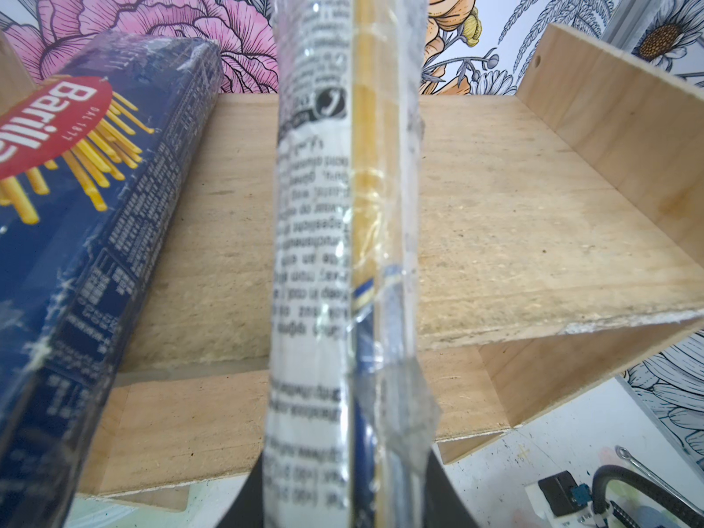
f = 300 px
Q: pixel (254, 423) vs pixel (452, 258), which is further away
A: Pixel (254, 423).
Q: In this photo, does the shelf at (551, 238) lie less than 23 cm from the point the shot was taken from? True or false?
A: True.
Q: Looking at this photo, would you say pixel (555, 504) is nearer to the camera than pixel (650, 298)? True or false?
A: False.
